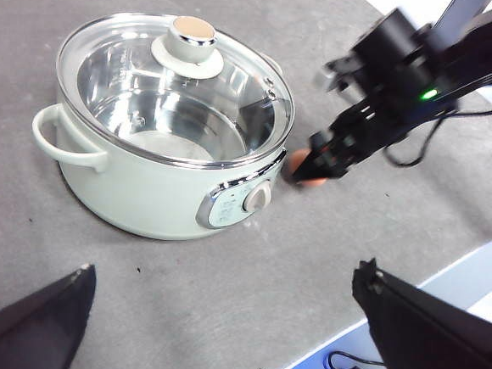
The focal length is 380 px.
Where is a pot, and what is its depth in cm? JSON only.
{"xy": [144, 192], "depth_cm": 35.0}
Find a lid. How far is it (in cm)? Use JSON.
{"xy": [120, 87], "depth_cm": 45.0}
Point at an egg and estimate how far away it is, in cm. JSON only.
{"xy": [296, 160], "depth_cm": 53.0}
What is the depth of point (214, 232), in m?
0.436
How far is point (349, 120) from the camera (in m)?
0.438
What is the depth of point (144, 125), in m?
0.509
